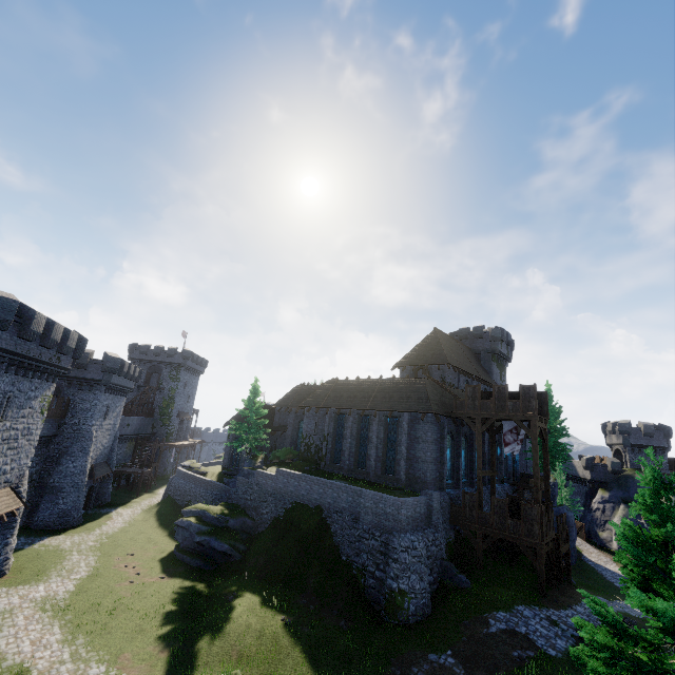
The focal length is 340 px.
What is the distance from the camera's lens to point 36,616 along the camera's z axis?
19031mm

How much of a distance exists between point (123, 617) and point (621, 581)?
81.6 feet

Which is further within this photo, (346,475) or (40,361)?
(346,475)

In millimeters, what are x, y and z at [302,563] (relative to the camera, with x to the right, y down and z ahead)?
(-2496, 15983, 23844)

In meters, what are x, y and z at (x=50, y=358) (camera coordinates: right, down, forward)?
(-20.82, 1.49, 24.45)

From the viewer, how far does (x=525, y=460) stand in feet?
146

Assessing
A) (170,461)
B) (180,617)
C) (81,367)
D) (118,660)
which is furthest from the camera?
(170,461)

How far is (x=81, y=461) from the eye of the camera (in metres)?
34.6

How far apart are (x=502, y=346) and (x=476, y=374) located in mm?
11351

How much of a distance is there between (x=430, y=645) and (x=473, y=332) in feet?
132

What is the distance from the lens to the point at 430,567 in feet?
70.3

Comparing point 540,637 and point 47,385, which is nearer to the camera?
point 540,637

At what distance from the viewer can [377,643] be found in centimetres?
1725

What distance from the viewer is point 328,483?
26.4 meters

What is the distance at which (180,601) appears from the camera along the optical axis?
22078mm

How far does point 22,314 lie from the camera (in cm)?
2073

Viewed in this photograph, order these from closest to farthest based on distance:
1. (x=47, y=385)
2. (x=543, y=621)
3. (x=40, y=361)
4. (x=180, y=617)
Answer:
(x=543, y=621) → (x=180, y=617) → (x=40, y=361) → (x=47, y=385)

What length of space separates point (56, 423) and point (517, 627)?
41.5 meters

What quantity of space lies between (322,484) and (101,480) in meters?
28.4

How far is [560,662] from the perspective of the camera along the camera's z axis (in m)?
15.4

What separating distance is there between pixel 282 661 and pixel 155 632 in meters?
7.70

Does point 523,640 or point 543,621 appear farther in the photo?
point 543,621

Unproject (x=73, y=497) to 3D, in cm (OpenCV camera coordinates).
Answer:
(-2630, 1590, 3359)
